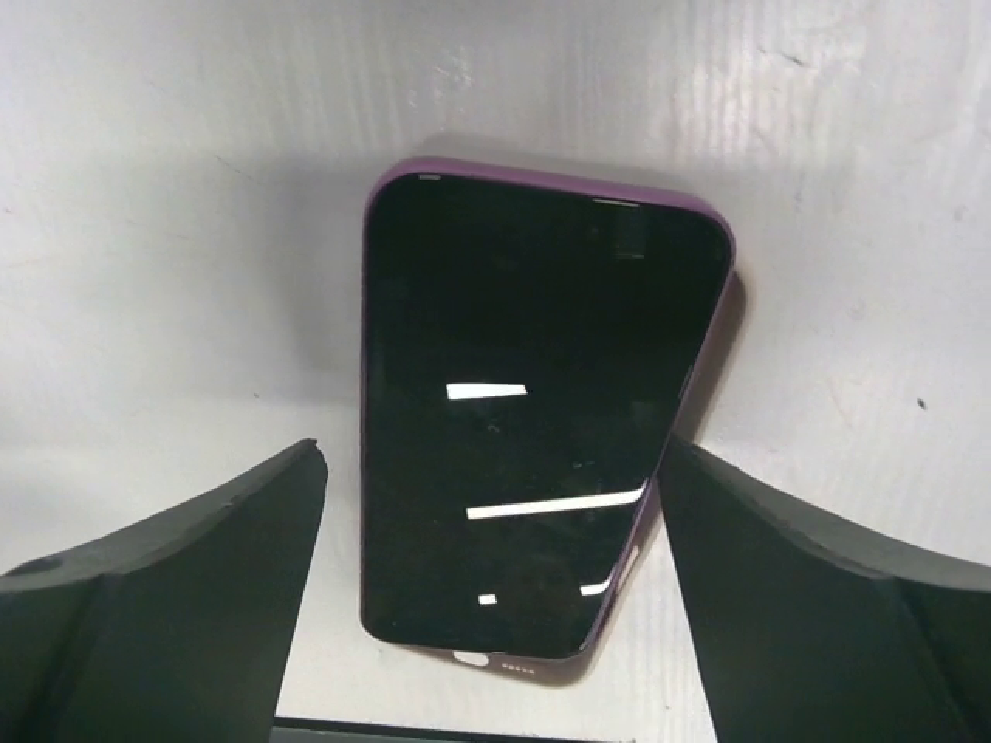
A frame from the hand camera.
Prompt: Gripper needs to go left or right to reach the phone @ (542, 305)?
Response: right

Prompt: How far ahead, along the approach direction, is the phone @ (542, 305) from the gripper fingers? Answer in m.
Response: 0.010

